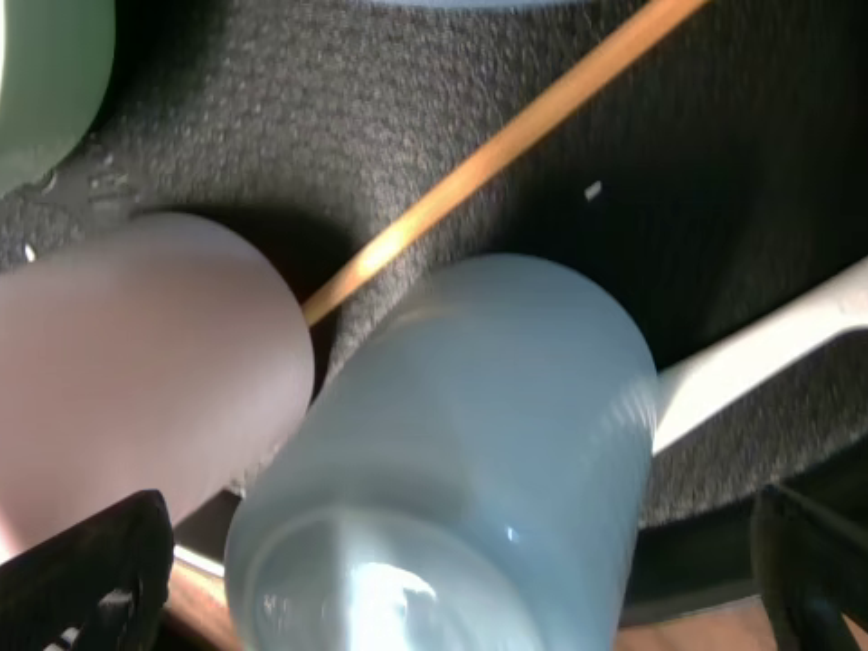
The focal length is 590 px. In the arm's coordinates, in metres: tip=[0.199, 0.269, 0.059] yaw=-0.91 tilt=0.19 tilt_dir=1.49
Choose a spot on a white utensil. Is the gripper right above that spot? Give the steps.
White utensil: pixel (859, 308)
Spot straight below the gripper: (454, 538)
Gap right in the picture: about 0.085 m
Gap up in the picture: about 0.025 m
Picture right, in the arm's axes = (cos(yaw), sin(yaw)) = (cos(-0.91), sin(-0.91)) = (0.614, -0.790)
Picture up, in the arm's axes = (-sin(yaw), cos(yaw)) = (0.790, 0.614)
Move = gap right * picture right + gap up * picture up = 0.085 * (0.614, -0.790) + 0.025 * (0.790, 0.614) = (0.072, -0.052) m
Target = tip + move = (0.199, 0.269) + (0.072, -0.052) = (0.271, 0.217) m
Distance to move = sqrt(0.072^2 + (-0.052)^2) = 0.089 m
Lined up (within 0.02 m)? 0.089 >= 0.02, so no
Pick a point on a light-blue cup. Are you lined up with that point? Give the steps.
Light-blue cup: pixel (462, 454)
Spot straight below the gripper: (454, 538)
Gap right in the picture: about 0.001 m
Gap up in the picture: about 0.017 m
Picture right, in the arm's axes = (cos(yaw), sin(yaw)) = (cos(-0.91), sin(-0.91)) = (0.614, -0.790)
Picture up, in the arm's axes = (-sin(yaw), cos(yaw)) = (0.790, 0.614)
Move = gap right * picture right + gap up * picture up = 0.001 * (0.614, -0.790) + 0.017 * (0.790, 0.614) = (0.014, 0.010) m
Target = tip + move = (0.199, 0.269) + (0.014, 0.010) = (0.213, 0.279) m
Distance to move = sqrt(0.014^2 + 0.010^2) = 0.017 m
Lined up (within 0.02 m)? 0.017 < 0.02, so yes
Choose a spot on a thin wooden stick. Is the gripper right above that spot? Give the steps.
Thin wooden stick: pixel (498, 152)
Spot straight below the gripper: (454, 538)
Gap right in the picture: about 0.000 m
Gap up in the picture: about 0.058 m
Picture right, in the arm's axes = (cos(yaw), sin(yaw)) = (cos(-0.91), sin(-0.91)) = (0.614, -0.790)
Picture up, in the arm's axes = (-sin(yaw), cos(yaw)) = (0.790, 0.614)
Move = gap right * picture right + gap up * picture up = 0.000 * (0.614, -0.790) + 0.058 * (0.790, 0.614) = (0.046, 0.036) m
Target = tip + move = (0.199, 0.269) + (0.046, 0.036) = (0.245, 0.305) m
Distance to move = sqrt(0.046^2 + 0.036^2) = 0.058 m
Lined up (within 0.02 m)? 0.058 >= 0.02, so no
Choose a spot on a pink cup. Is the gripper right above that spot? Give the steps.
Pink cup: pixel (84, 398)
Spot straight below the gripper: (454, 538)
Gap right in the picture: about -0.067 m
Gap up in the picture: about 0.018 m
Picture right, in the arm's axes = (cos(yaw), sin(yaw)) = (cos(-0.91), sin(-0.91)) = (0.614, -0.790)
Picture up, in the arm's axes = (-sin(yaw), cos(yaw)) = (0.790, 0.614)
Move = gap right * picture right + gap up * picture up = -0.067 * (0.614, -0.790) + 0.018 * (0.790, 0.614) = (-0.027, 0.064) m
Target = tip + move = (0.199, 0.269) + (-0.027, 0.064) = (0.172, 0.333) m
Distance to move = sqrt((-0.027)^2 + 0.064^2) = 0.069 m
Lined up (within 0.02 m)? 0.069 >= 0.02, so no
